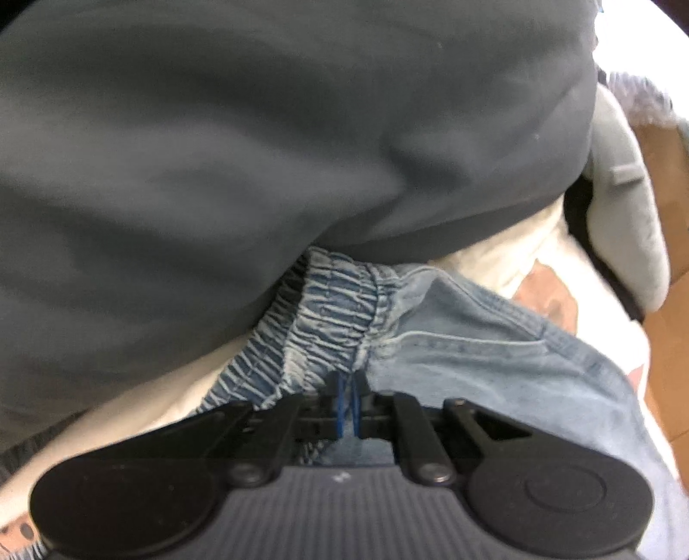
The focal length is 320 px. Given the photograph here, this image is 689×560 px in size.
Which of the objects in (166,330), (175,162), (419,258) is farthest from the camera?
(419,258)

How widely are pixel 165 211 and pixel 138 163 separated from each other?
1.6 cm

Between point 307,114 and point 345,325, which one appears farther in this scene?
point 345,325

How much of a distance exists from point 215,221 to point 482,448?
9.3 centimetres

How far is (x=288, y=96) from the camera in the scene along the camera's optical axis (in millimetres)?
74

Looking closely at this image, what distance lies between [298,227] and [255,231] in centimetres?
1.8

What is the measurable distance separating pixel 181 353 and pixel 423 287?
125mm

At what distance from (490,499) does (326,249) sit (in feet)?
0.40

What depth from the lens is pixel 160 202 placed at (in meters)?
0.07

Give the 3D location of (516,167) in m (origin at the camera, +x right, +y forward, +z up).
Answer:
(0.096, 0.145, 0.075)

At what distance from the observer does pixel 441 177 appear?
0.432ft

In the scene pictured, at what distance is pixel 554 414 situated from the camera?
0.565ft

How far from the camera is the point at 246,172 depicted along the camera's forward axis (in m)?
0.08

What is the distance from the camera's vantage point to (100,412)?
122mm

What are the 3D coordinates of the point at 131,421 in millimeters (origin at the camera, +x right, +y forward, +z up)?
(-107, 126, -60)

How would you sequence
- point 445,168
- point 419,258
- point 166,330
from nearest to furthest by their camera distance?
point 166,330 < point 445,168 < point 419,258

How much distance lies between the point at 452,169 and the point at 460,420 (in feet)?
0.35

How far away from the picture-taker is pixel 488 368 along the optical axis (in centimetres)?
18.1

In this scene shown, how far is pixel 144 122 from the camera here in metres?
0.06

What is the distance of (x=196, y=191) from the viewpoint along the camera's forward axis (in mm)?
74

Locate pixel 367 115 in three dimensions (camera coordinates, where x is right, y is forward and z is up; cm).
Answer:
(0.8, 9.3, 6.3)

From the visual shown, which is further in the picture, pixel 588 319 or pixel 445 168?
pixel 588 319
